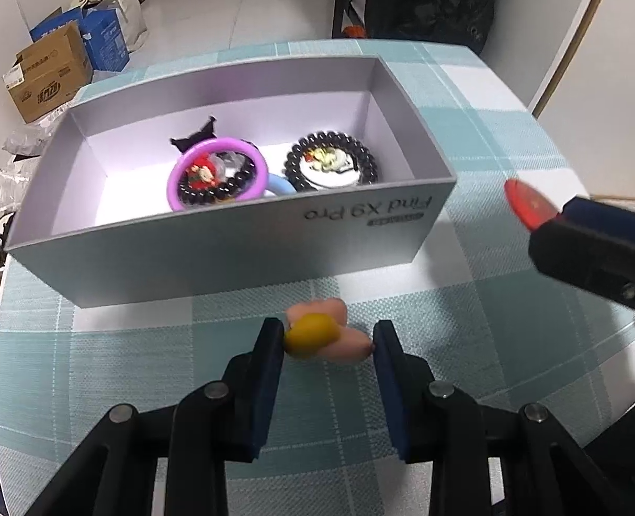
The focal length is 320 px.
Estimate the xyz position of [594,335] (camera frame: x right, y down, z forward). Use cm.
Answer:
(16.7, 4.9, 13.7)

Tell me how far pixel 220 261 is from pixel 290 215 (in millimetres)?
37

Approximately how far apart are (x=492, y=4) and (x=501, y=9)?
0.74 inches

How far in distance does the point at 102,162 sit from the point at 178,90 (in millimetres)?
74

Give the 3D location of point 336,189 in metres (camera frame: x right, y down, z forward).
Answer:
(0.006, -0.021, 0.099)

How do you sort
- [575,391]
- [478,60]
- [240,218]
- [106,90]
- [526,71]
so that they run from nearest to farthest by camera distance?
[240,218] → [575,391] → [106,90] → [478,60] → [526,71]

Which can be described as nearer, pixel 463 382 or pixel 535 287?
pixel 463 382

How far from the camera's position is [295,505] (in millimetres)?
103

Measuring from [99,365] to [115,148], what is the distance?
0.127 m

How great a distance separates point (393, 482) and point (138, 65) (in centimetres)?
147.4

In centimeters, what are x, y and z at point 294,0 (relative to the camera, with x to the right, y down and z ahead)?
(-13.5, -139.1, 133.3)

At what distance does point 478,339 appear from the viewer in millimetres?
139

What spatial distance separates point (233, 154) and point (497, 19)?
504mm

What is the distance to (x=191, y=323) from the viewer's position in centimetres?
14.0

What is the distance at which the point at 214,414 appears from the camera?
0.070m

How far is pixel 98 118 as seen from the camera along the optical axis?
0.464 ft

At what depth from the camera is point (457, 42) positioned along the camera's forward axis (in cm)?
37.6

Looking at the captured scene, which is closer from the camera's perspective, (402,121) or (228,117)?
(402,121)

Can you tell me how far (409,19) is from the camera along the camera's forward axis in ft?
1.267

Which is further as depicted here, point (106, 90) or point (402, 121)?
point (106, 90)

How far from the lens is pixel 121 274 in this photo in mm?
116

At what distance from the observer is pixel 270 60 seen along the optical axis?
5.61 inches

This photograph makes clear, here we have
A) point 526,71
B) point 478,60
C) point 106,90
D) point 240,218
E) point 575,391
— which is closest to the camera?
point 240,218
